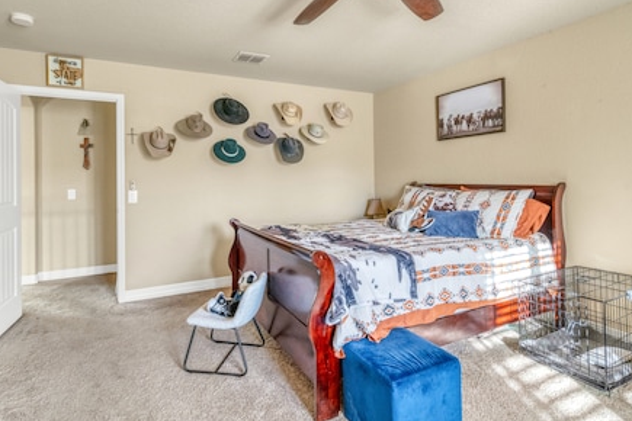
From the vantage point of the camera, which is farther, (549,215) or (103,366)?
(549,215)

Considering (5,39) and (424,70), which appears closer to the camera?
(5,39)

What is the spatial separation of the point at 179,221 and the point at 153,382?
2031mm

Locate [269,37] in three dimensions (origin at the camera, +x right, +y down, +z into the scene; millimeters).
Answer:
(-399, -1439, 3029)

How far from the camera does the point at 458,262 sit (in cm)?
248

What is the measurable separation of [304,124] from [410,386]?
3.56 metres

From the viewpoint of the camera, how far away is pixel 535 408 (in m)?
1.99

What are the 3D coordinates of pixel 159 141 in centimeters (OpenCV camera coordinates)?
(-158, -69, 358)

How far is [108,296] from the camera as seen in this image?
12.3 feet

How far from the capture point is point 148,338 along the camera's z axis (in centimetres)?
276

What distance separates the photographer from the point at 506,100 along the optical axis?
346 centimetres

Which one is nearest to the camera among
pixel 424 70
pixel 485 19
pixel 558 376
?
pixel 558 376

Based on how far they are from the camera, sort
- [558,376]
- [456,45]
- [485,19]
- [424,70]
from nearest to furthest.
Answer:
[558,376] → [485,19] → [456,45] → [424,70]

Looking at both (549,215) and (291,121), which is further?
(291,121)

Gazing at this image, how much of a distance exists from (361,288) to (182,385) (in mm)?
1210

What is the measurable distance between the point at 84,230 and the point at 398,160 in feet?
13.7

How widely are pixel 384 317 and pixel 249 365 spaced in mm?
963

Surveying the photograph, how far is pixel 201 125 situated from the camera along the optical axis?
148 inches

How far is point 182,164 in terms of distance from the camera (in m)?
3.87

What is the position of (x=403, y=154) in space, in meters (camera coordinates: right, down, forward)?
(1.05, -0.69, 4.61)

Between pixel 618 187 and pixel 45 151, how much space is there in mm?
5777

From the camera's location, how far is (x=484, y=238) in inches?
116

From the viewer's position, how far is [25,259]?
13.9 ft
